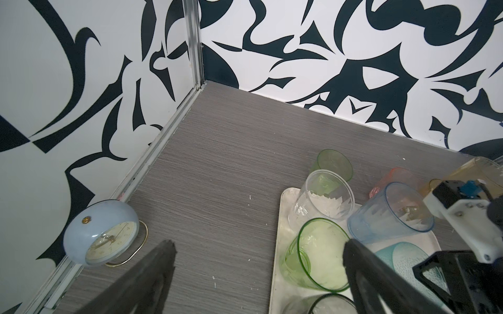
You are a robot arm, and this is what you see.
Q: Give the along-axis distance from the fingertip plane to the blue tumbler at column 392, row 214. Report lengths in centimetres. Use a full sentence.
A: Only counting the approach direction, the blue tumbler at column 392, row 214 is forward of the fingertip plane by 14.5 centimeters.
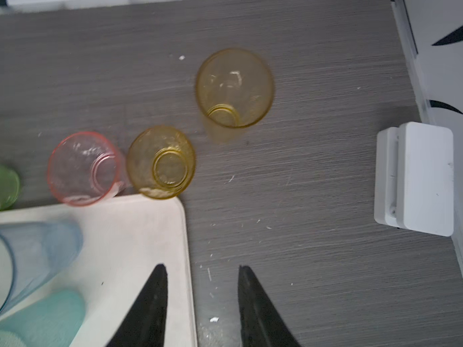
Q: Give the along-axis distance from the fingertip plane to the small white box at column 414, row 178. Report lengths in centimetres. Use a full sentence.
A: Only counting the approach direction, the small white box is forward of the fingertip plane by 20.1 centimeters.
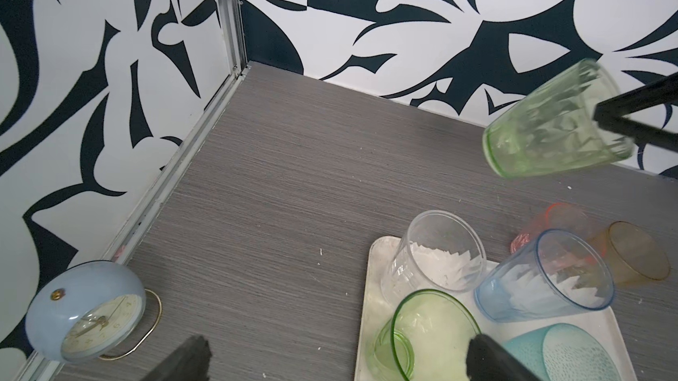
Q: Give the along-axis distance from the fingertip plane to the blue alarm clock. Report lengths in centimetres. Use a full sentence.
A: Only counting the approach direction, the blue alarm clock is forward of the fingertip plane by 11.2 centimeters.
